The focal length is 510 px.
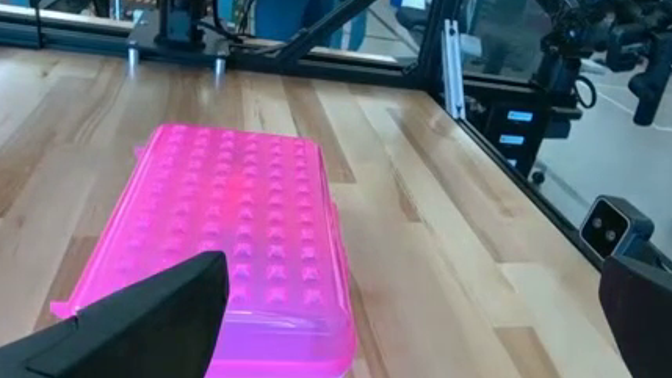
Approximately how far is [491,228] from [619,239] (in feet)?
0.349

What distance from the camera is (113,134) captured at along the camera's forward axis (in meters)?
0.488

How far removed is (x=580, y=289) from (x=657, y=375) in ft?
1.098

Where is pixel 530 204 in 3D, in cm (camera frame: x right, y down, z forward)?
(19.9, 1.6, 50.3)

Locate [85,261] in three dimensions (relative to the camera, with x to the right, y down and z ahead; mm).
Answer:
(-156, 45, 331)

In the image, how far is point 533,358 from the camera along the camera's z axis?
31.4 centimetres

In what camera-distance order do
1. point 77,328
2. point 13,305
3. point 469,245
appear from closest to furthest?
1. point 77,328
2. point 13,305
3. point 469,245

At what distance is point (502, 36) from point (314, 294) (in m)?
2.905

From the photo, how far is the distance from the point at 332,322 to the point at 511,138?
698 mm

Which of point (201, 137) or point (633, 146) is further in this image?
point (633, 146)

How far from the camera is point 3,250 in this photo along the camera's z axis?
329mm

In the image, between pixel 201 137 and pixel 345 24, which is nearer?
pixel 201 137

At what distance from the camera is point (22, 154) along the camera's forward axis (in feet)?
1.413

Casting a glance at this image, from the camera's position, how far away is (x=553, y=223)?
47.6cm

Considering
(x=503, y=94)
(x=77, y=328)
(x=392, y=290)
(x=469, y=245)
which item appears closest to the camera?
(x=77, y=328)

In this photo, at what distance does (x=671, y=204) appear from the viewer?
2841mm

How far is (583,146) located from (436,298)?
11.394 ft

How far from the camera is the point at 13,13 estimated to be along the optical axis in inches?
27.37

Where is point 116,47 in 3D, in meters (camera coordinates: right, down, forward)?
(-0.279, -0.180, 0.674)

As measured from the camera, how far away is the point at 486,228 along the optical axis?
1.470 ft

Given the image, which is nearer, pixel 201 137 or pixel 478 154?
pixel 201 137

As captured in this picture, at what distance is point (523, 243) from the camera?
434 millimetres

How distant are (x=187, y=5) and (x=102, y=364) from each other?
0.672 meters
